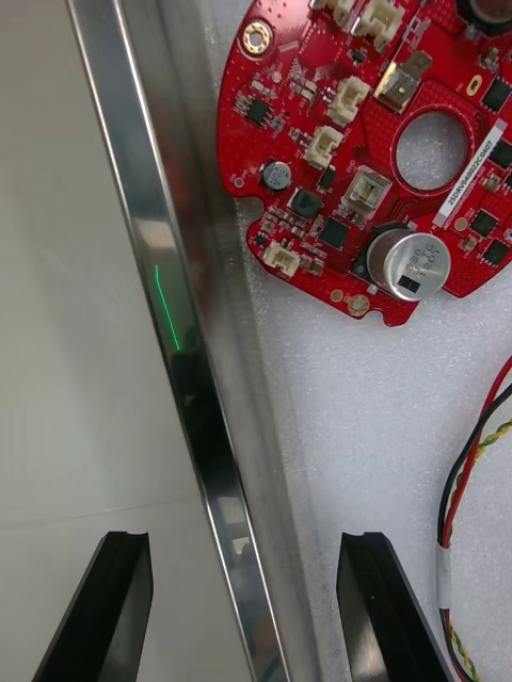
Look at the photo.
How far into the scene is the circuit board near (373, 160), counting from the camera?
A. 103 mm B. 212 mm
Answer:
A
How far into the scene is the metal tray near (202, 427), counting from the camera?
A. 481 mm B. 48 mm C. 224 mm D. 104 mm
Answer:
D
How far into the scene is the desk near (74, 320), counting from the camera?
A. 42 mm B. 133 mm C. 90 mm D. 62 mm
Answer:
B
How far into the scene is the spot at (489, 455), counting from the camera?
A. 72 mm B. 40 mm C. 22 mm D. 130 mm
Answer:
D
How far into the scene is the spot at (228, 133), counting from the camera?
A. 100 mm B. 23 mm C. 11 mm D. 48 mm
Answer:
A
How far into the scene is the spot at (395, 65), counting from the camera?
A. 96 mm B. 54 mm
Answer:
A
